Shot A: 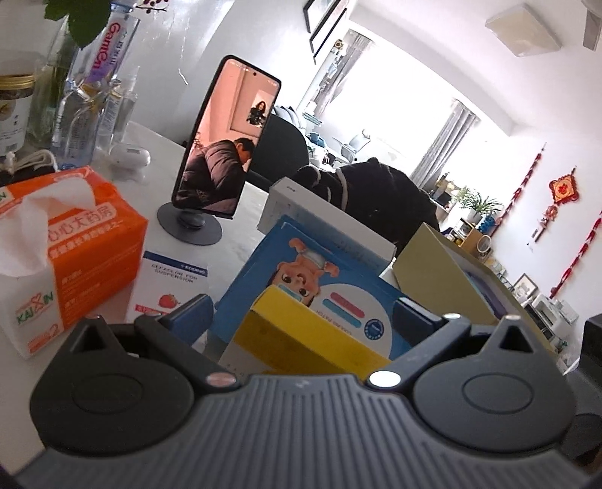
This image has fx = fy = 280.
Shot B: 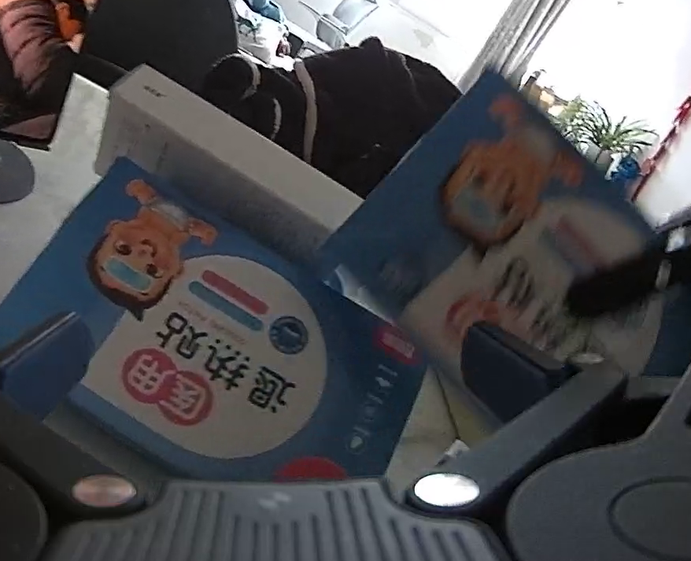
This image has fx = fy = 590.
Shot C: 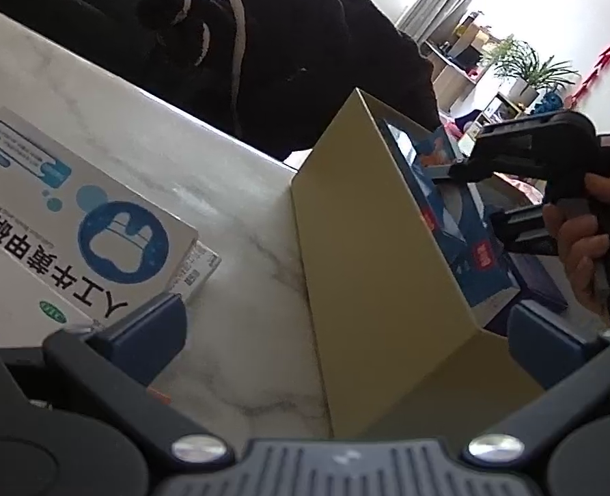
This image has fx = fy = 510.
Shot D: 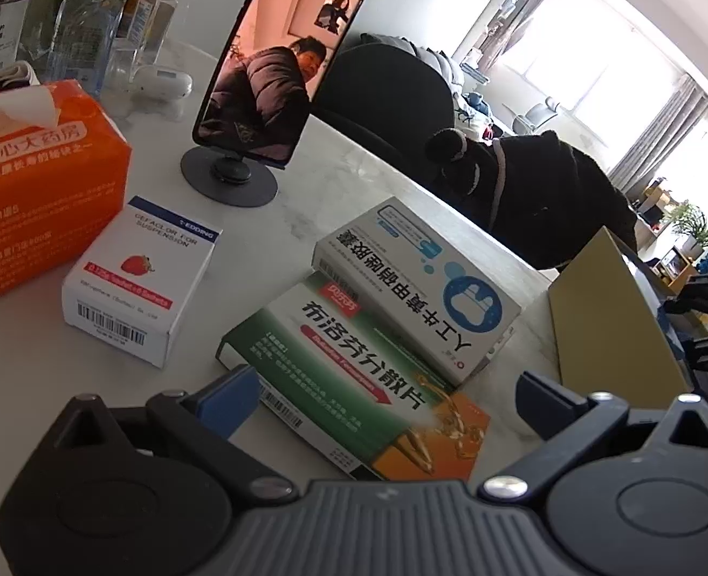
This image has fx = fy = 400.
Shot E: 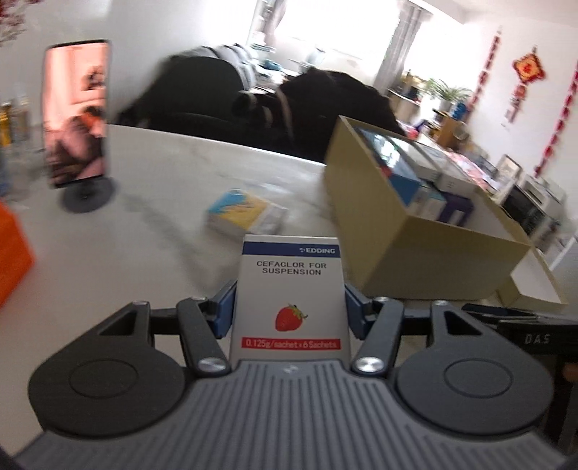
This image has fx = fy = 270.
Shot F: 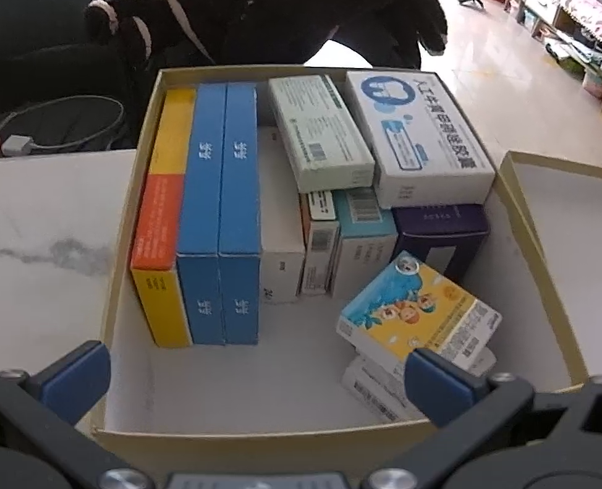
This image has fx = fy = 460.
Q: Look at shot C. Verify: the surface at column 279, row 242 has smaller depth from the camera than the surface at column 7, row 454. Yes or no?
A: no
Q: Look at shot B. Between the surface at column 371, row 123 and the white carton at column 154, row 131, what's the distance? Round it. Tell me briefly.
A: approx 0.8 meters
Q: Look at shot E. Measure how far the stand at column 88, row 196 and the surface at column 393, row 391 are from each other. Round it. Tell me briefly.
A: About 0.4 meters apart.
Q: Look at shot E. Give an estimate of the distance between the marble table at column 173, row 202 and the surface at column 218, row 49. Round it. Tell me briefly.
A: Close to 1.8 meters.
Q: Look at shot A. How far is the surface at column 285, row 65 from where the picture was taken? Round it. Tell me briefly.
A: 1.7 meters, roughly.
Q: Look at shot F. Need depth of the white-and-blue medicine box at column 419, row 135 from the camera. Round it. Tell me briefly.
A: Roughly 0.3 meters from the viewpoint.
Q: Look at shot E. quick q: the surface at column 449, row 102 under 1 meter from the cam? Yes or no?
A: no
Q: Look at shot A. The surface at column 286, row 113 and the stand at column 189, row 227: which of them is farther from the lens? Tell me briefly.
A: The surface at column 286, row 113 is farther.
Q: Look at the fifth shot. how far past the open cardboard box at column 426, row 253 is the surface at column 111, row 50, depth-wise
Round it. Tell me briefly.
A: 0.3 meters behind.
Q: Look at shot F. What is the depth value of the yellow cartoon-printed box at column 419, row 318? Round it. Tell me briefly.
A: Approximately 0.3 meters.
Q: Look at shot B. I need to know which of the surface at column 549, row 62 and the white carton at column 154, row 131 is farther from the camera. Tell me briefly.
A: The surface at column 549, row 62 is the farther one.
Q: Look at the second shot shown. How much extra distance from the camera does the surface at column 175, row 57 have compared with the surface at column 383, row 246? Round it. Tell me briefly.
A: 0.9 meters behind.
